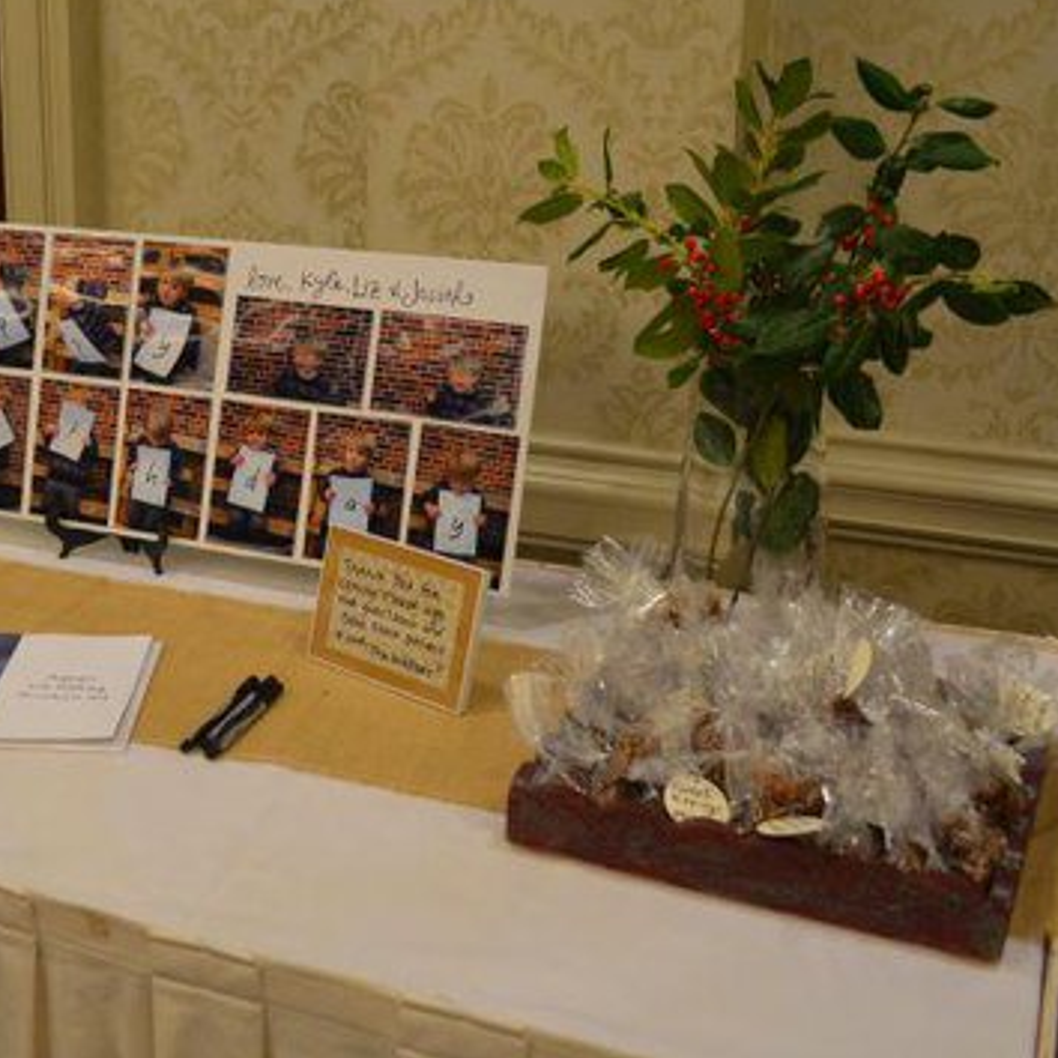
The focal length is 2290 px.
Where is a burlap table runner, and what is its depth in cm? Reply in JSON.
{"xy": [88, 602], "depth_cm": 215.9}
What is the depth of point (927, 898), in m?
1.60
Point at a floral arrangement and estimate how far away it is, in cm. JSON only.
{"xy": [790, 279], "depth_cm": 183.0}
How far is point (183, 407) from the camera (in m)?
2.20
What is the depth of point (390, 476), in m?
2.10
